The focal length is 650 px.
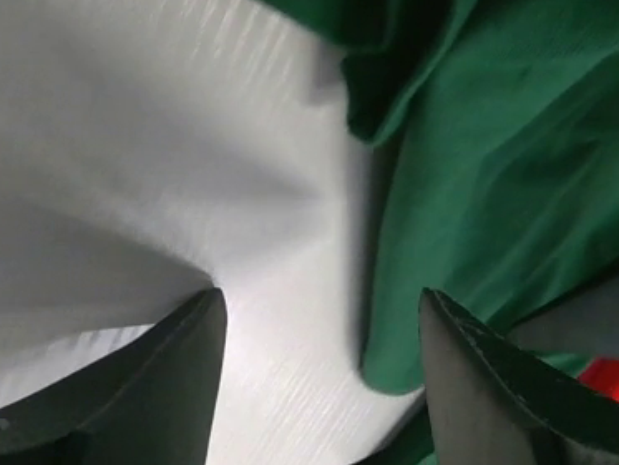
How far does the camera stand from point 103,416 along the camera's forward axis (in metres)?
0.08

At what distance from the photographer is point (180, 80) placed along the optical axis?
107 mm

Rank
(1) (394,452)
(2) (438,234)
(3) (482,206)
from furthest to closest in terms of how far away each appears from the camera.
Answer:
1. (1) (394,452)
2. (3) (482,206)
3. (2) (438,234)

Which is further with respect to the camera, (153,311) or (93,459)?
(153,311)

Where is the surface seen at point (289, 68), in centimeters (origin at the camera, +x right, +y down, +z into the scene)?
(-0.4, -3.1, 12.2)

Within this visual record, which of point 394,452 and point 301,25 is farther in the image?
point 394,452

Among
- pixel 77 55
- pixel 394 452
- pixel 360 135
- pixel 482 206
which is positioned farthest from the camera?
pixel 394 452

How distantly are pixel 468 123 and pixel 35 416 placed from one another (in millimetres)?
105

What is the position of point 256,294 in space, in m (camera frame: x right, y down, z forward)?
(-0.013, 0.015, 0.161)

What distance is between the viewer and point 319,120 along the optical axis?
0.14 metres

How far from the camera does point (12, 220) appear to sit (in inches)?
3.97

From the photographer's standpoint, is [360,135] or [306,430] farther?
[306,430]

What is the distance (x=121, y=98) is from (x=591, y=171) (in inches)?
8.97

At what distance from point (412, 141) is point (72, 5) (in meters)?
0.08

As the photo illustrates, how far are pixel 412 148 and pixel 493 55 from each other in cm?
3.5

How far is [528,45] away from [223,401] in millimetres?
123

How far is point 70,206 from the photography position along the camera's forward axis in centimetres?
10.7

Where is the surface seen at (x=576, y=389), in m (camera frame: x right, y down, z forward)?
(0.037, 0.022, 0.088)

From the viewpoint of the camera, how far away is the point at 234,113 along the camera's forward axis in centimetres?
12.0

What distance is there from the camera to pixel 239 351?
0.17 meters

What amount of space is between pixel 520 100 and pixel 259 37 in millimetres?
64

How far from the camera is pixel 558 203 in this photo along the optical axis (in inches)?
10.64

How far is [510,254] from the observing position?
258 mm
